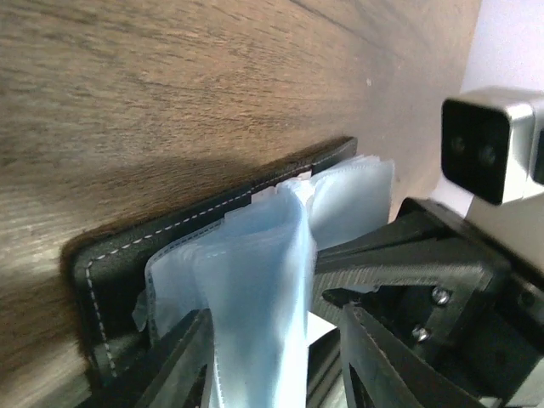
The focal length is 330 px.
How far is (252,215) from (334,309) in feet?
0.22

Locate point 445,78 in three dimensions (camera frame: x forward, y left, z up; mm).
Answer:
(409, -211, 159)

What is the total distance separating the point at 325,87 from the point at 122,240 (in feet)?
0.36

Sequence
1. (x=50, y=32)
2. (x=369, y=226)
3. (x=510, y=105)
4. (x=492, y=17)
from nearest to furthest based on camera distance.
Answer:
(x=50, y=32), (x=510, y=105), (x=369, y=226), (x=492, y=17)

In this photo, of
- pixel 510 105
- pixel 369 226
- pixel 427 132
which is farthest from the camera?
pixel 427 132

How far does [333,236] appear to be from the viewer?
153mm

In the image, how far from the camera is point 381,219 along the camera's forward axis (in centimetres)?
16.9

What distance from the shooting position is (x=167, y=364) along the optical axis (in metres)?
0.06

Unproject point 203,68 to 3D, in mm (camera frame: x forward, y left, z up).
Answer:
(87, 19, 36)

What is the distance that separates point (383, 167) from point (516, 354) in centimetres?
9.3

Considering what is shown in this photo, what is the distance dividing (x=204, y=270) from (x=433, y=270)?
93mm

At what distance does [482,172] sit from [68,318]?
154mm

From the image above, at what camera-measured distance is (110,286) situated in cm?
7.5

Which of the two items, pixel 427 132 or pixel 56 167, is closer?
pixel 56 167

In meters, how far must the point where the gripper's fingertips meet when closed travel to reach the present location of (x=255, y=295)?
0.01

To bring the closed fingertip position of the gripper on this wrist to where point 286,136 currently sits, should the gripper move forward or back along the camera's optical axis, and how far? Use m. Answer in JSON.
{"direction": "forward", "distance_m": 0.035}

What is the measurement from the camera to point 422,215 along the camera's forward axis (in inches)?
6.69

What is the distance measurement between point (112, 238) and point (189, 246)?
2.0cm

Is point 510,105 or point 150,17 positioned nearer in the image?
point 150,17

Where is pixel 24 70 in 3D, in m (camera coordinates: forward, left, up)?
(0.055, 0.042, 0.023)

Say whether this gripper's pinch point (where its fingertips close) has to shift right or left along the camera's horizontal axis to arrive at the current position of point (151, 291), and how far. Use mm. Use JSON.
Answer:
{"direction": "left", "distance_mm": 31}

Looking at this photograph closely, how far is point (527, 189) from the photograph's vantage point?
5.12 inches

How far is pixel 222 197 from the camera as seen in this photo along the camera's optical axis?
0.10 meters

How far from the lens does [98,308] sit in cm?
7.4

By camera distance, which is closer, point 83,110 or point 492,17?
point 83,110

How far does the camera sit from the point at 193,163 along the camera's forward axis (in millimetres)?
92

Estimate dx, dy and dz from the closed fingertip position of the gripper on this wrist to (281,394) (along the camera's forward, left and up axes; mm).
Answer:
(9, -1, -24)
